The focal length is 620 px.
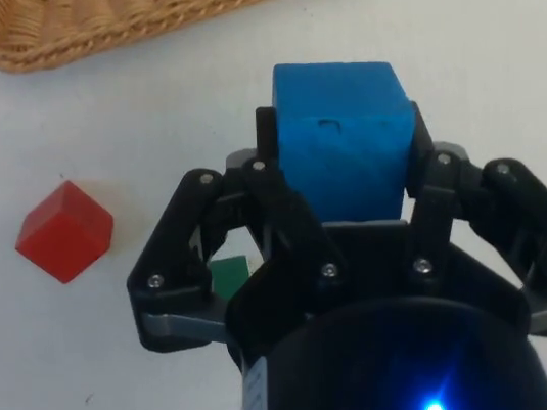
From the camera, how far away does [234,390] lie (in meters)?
0.63

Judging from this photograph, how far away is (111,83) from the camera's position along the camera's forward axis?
0.46m

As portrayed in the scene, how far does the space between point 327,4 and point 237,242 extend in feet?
0.69

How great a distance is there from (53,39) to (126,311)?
0.885 ft

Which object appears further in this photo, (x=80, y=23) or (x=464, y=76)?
(x=464, y=76)

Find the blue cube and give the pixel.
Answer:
(345, 134)

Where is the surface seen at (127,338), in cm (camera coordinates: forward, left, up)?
(58.0, 13.7, -12.6)

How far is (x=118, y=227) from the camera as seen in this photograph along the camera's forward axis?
52.0cm

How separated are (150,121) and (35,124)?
85 mm

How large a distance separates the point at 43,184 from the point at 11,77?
0.287ft

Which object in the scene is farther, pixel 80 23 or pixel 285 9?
pixel 285 9

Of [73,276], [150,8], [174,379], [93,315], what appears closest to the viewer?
[150,8]

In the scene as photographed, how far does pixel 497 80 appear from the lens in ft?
1.65

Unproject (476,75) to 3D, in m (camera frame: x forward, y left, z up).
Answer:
(0.497, -0.160, 0.102)

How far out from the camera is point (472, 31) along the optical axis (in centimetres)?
47.9

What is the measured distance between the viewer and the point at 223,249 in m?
0.55

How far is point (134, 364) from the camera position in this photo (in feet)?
1.96

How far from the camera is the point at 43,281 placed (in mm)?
536
